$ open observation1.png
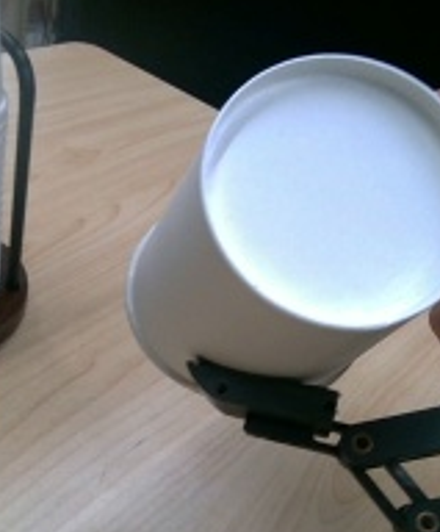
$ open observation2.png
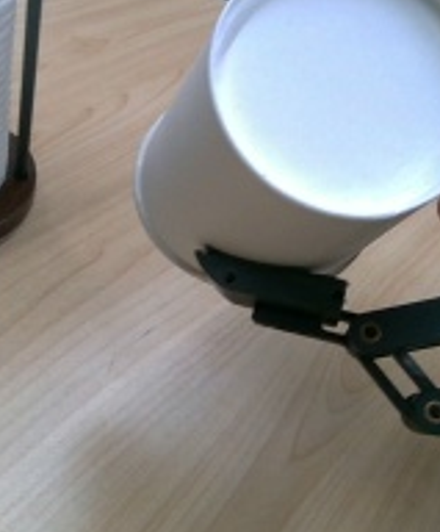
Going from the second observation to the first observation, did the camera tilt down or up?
Up.
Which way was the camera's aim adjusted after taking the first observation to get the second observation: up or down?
Down.
